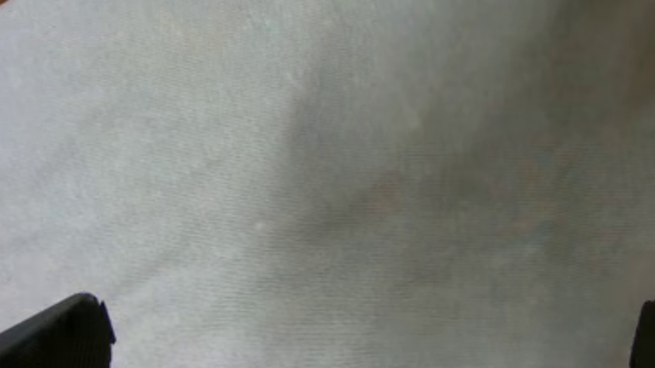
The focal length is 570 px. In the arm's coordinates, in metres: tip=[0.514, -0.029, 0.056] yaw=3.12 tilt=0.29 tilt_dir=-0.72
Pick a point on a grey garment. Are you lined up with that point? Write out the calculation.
Grey garment: pixel (409, 106)
Going straight down, the gripper lands at: (421, 198)
Gap right in the image ≈ -0.005 m
Gap up in the image ≈ 0.025 m
Image right, in the arm's axes = (cos(yaw), sin(yaw)) = (cos(3.12), sin(3.12)) = (-1.000, 0.022)
Image up, in the arm's axes = (-sin(yaw), cos(yaw)) = (-0.022, -1.000)
Move = gap right × image right + gap up × image up = -0.005 × (-1.000, 0.022) + 0.025 × (-0.022, -1.000) = (0.004, -0.025) m
Goal = tip + move = (0.514, -0.029) + (0.004, -0.025) = (0.518, -0.054) m
Distance to move = √(0.004² + (-0.025)²) = 0.025 m
Lined up (within 0.02 m)? 0.025 ≥ 0.02, so no
